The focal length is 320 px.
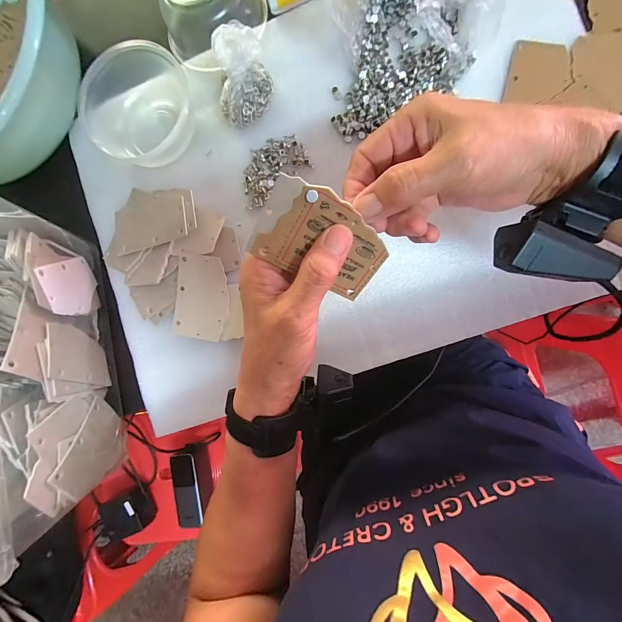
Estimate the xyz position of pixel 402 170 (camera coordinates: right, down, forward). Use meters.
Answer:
(0.050, -0.077, 0.175)

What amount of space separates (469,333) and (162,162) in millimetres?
347

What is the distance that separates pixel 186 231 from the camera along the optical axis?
12.49 inches

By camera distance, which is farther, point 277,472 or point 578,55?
point 578,55

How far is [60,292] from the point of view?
0.990ft

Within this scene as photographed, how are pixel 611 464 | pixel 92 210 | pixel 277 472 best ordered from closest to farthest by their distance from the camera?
pixel 277 472, pixel 92 210, pixel 611 464

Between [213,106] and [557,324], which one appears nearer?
[213,106]

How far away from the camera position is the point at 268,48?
1.094ft

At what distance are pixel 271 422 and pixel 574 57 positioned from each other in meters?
0.412

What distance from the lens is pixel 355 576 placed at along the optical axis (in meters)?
0.185

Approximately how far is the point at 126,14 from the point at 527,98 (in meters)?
0.517

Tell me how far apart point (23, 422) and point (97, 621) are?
1.488 m

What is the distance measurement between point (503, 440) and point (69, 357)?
39.4 centimetres

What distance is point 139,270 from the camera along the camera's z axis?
0.334 m

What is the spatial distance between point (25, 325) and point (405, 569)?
13.28 inches

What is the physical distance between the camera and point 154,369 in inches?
13.50

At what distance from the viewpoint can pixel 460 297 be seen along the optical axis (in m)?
0.300

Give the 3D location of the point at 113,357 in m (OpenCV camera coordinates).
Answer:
(-0.222, 0.052, 0.361)

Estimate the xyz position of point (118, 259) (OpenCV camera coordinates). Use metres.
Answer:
(-0.204, -0.054, 0.341)

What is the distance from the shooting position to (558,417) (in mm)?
357

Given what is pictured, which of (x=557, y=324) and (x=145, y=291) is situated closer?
(x=145, y=291)

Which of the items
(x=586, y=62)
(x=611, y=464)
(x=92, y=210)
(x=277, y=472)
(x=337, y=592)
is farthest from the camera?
(x=611, y=464)

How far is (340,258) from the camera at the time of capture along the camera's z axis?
0.637 ft
